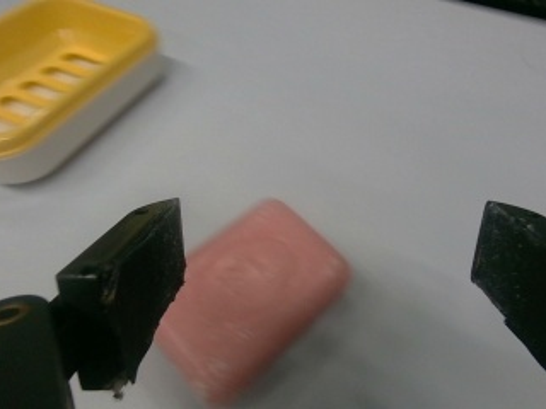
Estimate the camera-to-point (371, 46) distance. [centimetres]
The distance from the camera to point (371, 46) is 29.8 centimetres.

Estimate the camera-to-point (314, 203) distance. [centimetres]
The distance from the camera to point (314, 203) is 20.4 centimetres.

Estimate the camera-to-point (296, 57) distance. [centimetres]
The distance from the camera to point (296, 57) is 28.4 centimetres.

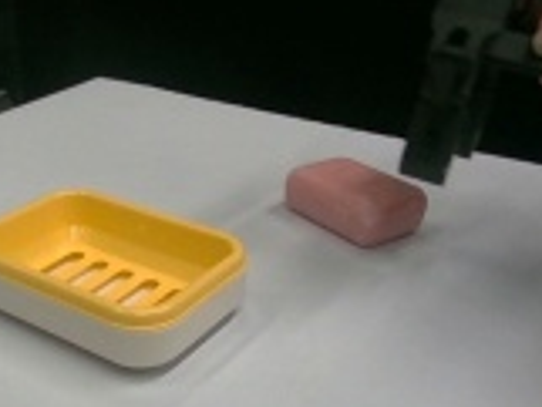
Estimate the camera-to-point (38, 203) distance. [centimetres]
The distance from the camera to point (38, 203) is 39.5 centimetres.

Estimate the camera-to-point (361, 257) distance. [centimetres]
The distance from the camera to point (361, 257) is 44.4 centimetres.

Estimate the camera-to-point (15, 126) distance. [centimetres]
The distance from the camera to point (15, 126) is 62.1 centimetres.

